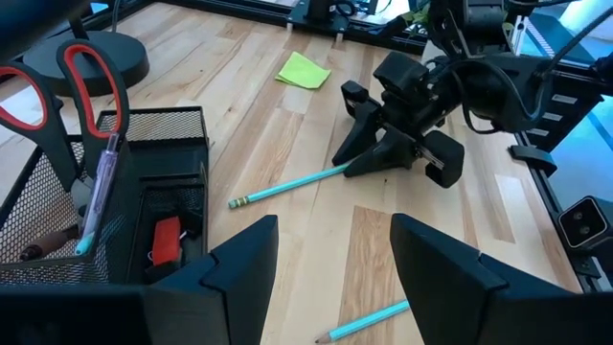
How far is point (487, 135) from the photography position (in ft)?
1.556

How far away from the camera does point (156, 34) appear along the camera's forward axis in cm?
56.8

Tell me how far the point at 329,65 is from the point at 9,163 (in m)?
0.468

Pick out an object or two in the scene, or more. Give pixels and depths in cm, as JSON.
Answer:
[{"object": "small red block", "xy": [168, 241], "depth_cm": 26.2}, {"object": "purple pen", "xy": [101, 193], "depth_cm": 19.5}]

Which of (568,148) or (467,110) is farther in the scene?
(568,148)

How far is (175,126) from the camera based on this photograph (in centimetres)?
35.6

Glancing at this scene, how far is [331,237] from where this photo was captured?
1.018ft

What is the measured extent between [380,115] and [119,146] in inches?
11.25

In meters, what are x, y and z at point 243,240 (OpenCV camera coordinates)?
(-0.017, 0.017, 0.083)

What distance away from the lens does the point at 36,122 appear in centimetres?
36.9

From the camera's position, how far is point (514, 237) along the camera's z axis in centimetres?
34.0

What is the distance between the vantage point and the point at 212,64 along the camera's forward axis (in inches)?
20.35

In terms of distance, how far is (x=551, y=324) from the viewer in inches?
1.76

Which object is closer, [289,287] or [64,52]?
[64,52]

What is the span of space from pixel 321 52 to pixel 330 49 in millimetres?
28

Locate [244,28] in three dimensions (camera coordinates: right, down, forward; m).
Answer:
(-0.131, -0.302, 0.635)

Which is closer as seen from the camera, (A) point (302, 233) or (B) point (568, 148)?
(A) point (302, 233)

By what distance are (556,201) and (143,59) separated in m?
0.601
